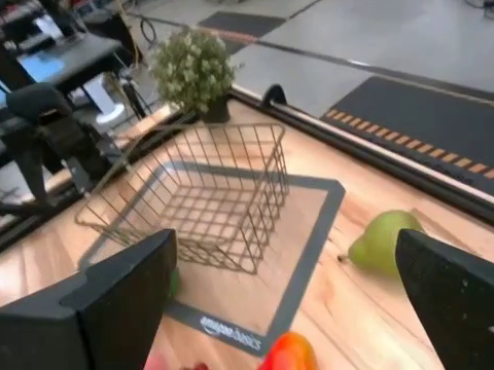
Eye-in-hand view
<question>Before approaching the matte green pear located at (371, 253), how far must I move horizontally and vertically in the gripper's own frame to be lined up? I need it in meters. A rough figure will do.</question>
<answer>right 0.12m / down 0.15m</answer>
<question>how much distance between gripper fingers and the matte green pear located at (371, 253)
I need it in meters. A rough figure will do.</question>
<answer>0.31m</answer>
